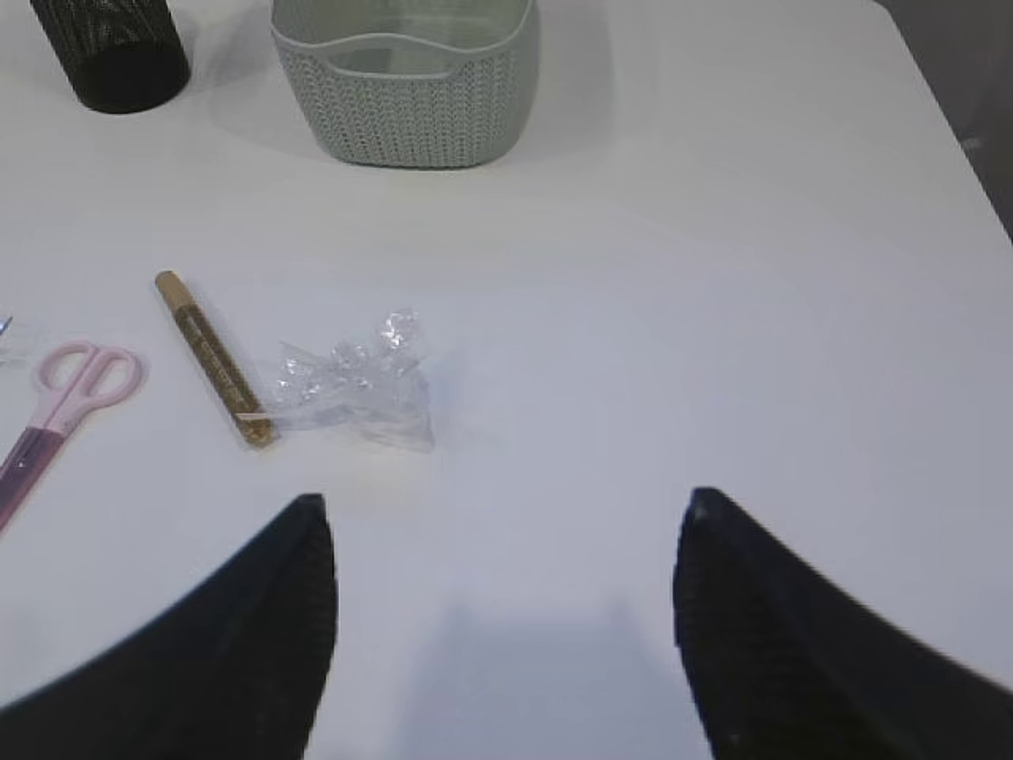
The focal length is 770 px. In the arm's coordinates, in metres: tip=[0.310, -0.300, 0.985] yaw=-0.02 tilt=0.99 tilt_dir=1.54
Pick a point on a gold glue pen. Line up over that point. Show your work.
Gold glue pen: at (216, 363)
Going straight down, the gripper lands at: (482, 715)
Offset right in the image ≈ -0.134 m
Offset up in the image ≈ 0.164 m
Image right, in the arm's axes = (cos(yaw), sin(yaw)) = (cos(-0.02), sin(-0.02)) = (1.000, -0.020)
Image up, in the arm's axes = (-sin(yaw), cos(yaw)) = (0.020, 1.000)
Move = offset right × image right + offset up × image up = -0.134 × (1.000, -0.020) + 0.164 × (0.020, 1.000) = (-0.131, 0.167) m
Target = tip + move = (0.310, -0.300) + (-0.131, 0.167) = (0.179, -0.133) m
Length of the move = √((-0.131)² + 0.167²) = 0.212 m
Lined up before the move (within 0.02 m)? 0.212 ≥ 0.02, so no
